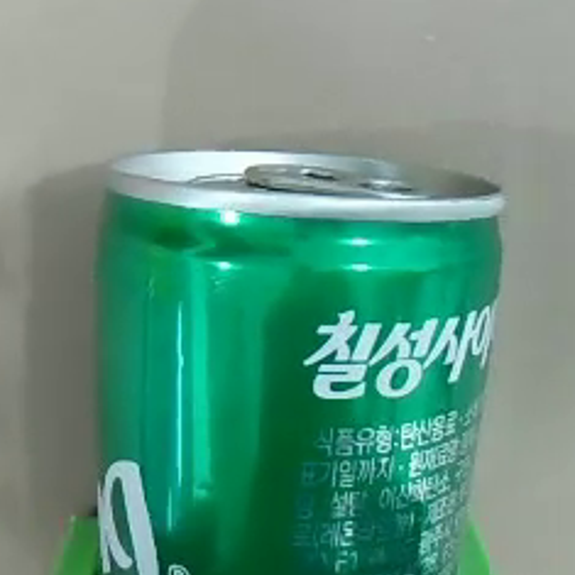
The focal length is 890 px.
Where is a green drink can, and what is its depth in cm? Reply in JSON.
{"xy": [299, 302], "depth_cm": 9.4}
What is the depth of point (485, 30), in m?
0.132
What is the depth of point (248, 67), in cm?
13.0
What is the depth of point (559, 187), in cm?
14.0
